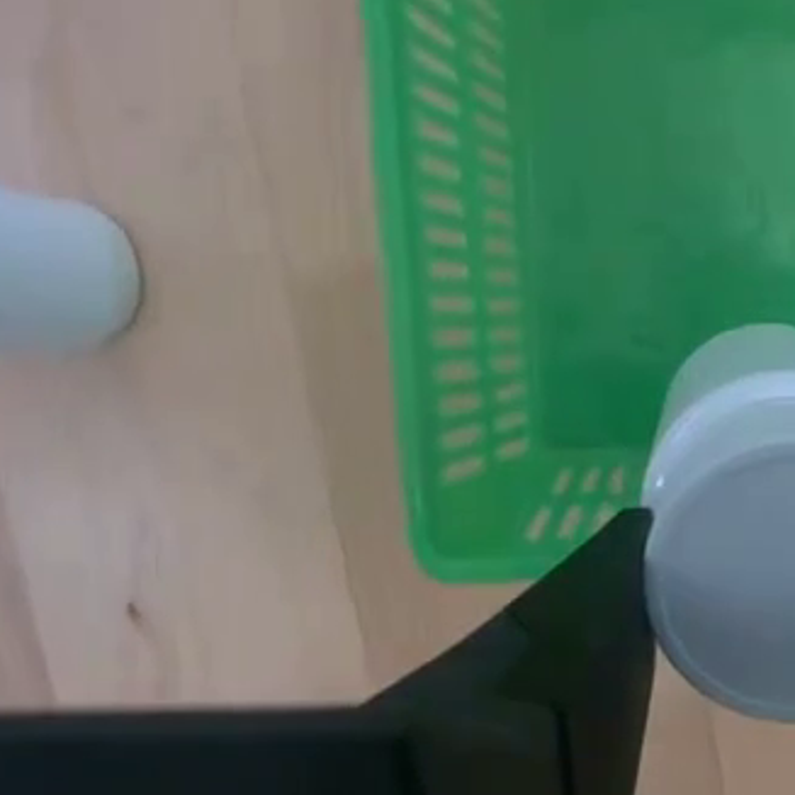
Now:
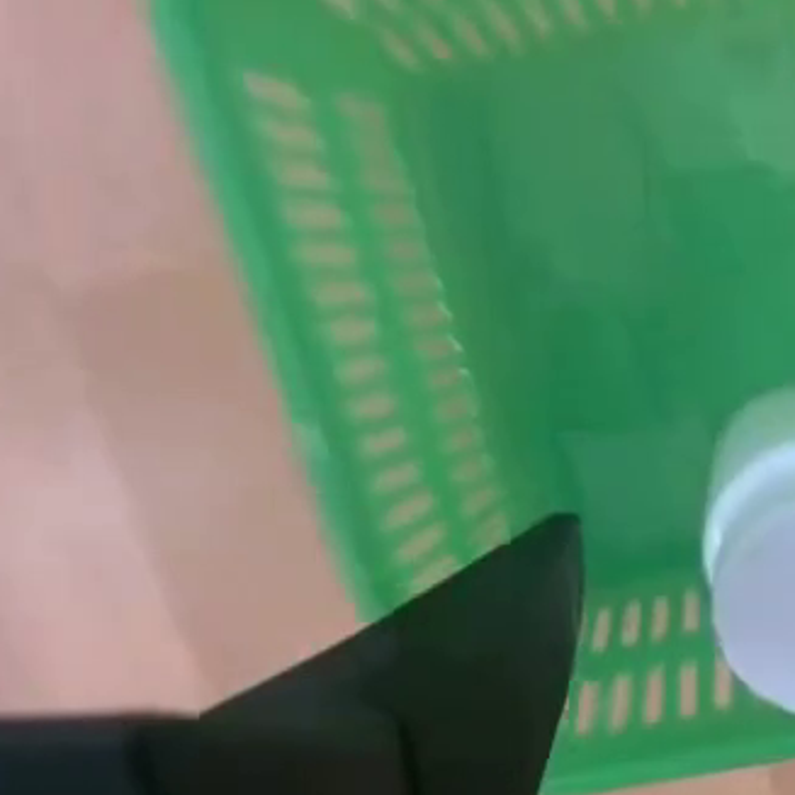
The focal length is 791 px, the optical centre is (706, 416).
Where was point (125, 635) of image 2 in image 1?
[295, 593]
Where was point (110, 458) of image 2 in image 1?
[312, 423]
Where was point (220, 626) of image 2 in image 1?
[387, 590]
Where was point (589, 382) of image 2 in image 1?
hidden
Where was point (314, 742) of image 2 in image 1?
on the gripper
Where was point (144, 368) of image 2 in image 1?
[358, 343]
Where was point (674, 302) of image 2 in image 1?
out of view
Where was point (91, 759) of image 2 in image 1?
on the gripper
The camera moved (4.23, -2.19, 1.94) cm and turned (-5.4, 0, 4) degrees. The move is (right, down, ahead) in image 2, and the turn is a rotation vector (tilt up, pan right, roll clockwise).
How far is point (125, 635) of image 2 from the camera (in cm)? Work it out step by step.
Match in image 1: (295, 593)
Lens distortion: too large to triangulate
Estimated depth ≈ 21.2 cm
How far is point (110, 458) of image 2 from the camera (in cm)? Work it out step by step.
Match in image 1: (312, 423)
Lens distortion: too large to triangulate
Estimated depth ≈ 20.0 cm
